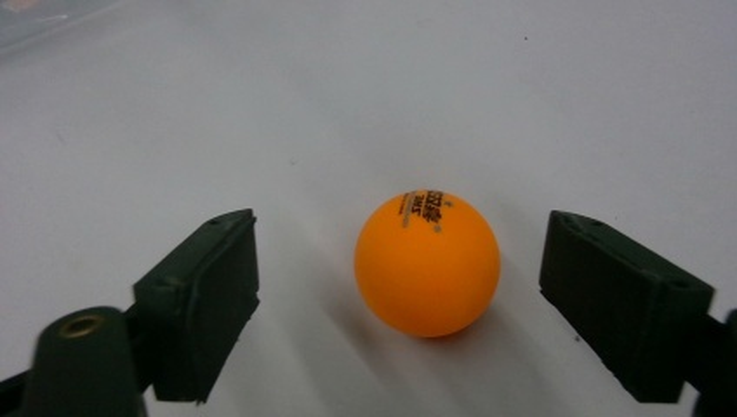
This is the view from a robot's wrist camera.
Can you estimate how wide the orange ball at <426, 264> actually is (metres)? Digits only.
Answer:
0.037
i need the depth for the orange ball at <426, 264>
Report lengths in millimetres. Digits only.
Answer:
88
